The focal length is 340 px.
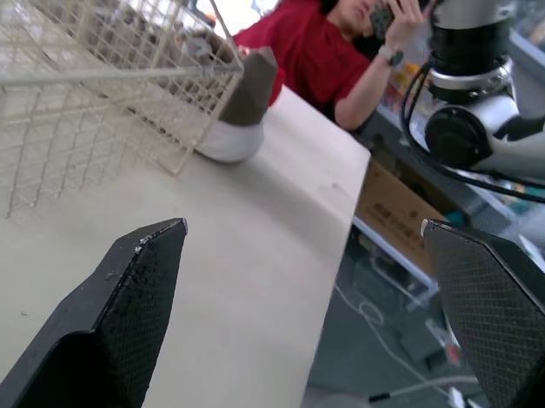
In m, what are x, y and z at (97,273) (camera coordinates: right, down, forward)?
(-0.034, 0.014, 0.066)

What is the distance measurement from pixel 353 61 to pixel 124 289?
966mm

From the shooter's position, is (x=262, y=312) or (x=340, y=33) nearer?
(x=262, y=312)

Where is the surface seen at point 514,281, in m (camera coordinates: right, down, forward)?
(0.046, 0.015, 0.064)

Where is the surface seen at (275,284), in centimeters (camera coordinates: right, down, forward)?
(0.3, 6.4, 27.2)

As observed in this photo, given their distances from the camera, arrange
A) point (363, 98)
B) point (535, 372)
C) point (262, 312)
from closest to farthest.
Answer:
1. point (535, 372)
2. point (262, 312)
3. point (363, 98)

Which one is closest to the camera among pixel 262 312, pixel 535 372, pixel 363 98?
pixel 535 372

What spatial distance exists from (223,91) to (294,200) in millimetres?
168

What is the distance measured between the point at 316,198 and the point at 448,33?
0.22m

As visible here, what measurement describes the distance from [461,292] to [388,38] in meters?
0.90

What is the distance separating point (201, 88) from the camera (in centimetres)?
25.6

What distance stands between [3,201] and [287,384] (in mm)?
198

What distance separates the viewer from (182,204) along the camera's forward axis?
0.28 m

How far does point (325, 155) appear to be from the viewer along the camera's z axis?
556 millimetres

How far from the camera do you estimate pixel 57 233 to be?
194mm

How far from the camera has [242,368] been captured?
0.660 feet

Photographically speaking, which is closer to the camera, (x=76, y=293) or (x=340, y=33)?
(x=76, y=293)

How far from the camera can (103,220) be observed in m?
0.22

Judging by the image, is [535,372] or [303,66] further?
[303,66]

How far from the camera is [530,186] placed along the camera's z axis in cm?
30.8

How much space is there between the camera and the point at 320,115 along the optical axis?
2.694 feet

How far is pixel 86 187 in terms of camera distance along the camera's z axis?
0.751ft

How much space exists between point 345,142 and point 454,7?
49.8 centimetres
